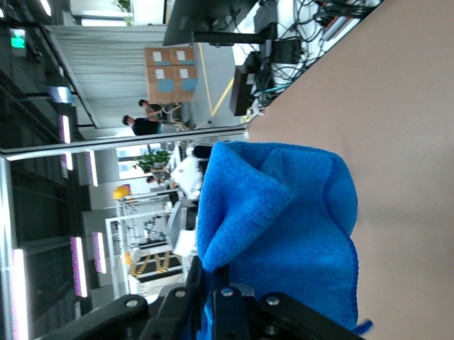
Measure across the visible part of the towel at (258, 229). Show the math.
Real span ~ 9.0 cm
Edge pixels: (197, 222), (352, 241)
Span in pixels = sqrt((352 - 197)**2 + (241 - 222)**2) = 156 px
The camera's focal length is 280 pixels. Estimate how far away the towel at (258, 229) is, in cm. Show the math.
Depth = focal length * real span / span in pixels = 280 * 9.0 / 156 = 16.2 cm
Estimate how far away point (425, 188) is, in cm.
58.4
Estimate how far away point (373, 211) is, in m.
0.730
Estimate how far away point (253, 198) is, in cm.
13.9
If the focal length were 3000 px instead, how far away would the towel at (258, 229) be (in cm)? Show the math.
Depth = focal length * real span / span in pixels = 3000 * 9.0 / 156 = 173.1 cm
